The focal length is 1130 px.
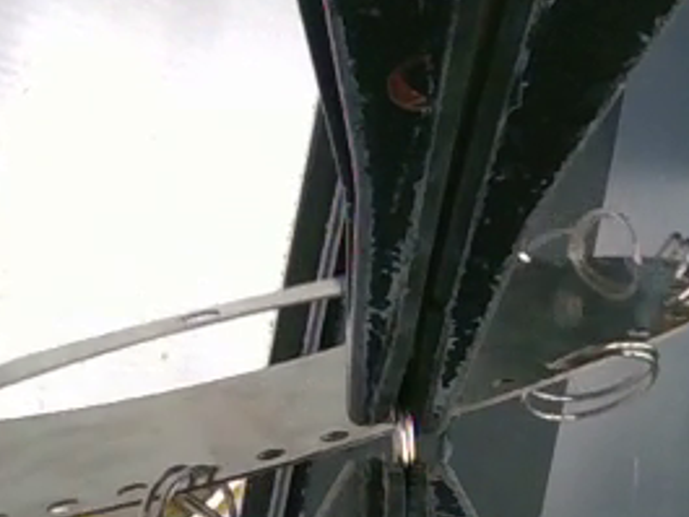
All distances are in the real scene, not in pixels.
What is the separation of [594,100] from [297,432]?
0.079 m

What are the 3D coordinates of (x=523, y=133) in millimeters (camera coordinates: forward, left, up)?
(115, -18, 13)

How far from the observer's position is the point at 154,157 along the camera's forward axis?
390 mm

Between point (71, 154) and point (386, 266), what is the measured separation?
26.3cm

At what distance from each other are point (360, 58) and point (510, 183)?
2.1 cm

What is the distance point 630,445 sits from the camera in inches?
21.05

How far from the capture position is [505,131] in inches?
4.54

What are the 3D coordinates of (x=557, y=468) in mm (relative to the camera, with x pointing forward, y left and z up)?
(505, -98, -96)

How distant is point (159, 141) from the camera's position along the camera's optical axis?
15.37 inches

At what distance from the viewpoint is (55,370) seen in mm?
368

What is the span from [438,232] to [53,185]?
0.870ft

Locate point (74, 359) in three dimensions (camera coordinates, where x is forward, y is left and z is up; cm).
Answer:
(36.6, 8.6, -3.3)

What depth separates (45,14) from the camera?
367 mm

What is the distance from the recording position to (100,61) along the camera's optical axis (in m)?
0.378

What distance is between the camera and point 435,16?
0.355 feet

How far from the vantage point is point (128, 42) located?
38.4cm
